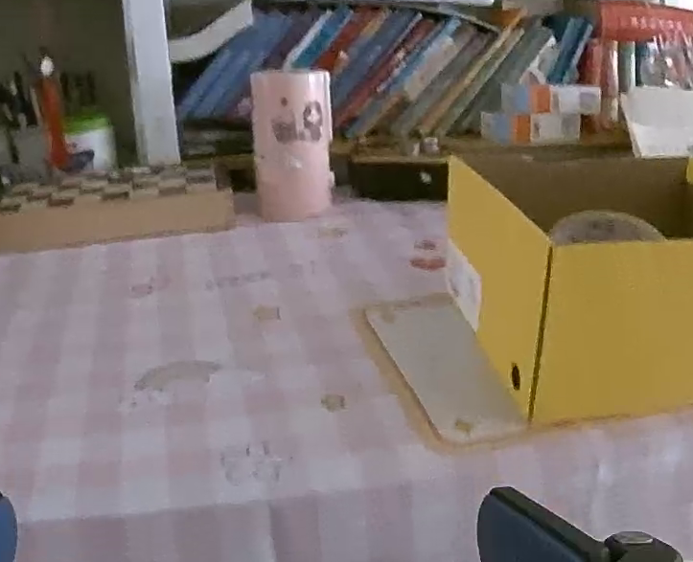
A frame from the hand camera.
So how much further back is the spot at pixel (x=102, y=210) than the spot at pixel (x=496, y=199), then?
264 millimeters
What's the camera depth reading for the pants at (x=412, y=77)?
I can't tell, because I don't see any pants.
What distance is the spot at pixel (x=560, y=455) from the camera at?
416 millimeters
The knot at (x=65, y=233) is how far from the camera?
I can't spot any knot.
